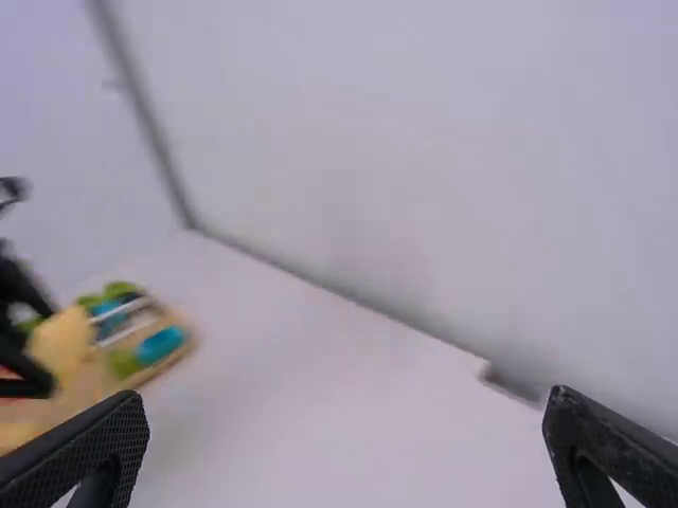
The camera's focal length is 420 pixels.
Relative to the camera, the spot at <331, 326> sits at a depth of 21.2 inches.
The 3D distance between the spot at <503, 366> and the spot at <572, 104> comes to 11.0 inches.
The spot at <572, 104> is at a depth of 11.8 inches.
